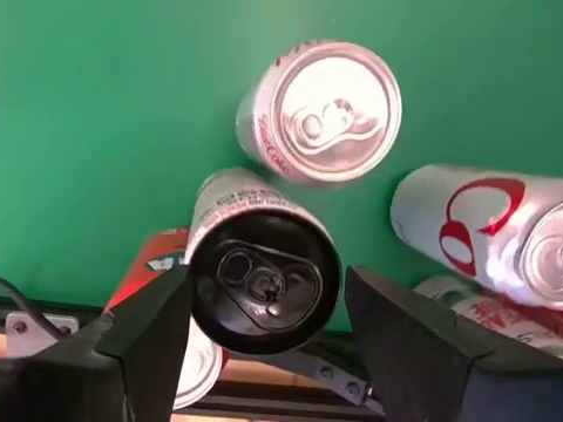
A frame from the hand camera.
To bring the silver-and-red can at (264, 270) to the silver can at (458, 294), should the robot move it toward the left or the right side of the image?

right

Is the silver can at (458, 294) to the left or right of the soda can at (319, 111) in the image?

right

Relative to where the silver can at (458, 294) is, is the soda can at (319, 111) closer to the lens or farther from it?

closer

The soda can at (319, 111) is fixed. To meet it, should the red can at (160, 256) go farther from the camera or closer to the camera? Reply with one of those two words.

closer

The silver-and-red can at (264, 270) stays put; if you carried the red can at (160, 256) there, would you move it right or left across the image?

right

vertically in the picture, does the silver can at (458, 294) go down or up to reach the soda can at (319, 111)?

up

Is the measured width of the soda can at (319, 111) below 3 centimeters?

No

